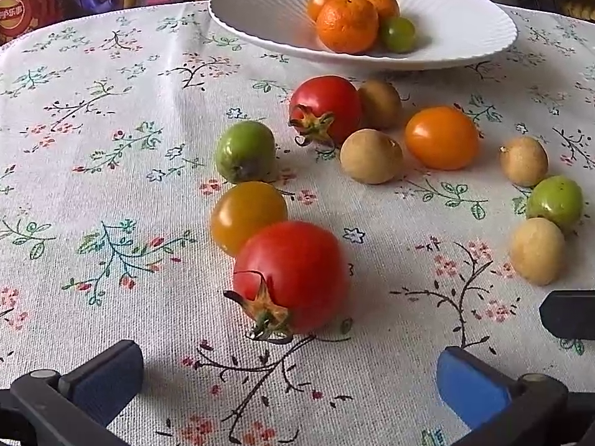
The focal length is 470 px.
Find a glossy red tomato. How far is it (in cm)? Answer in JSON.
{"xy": [289, 275], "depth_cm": 14.3}
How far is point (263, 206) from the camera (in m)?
0.173
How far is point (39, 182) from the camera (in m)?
0.217
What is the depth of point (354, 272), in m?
0.179
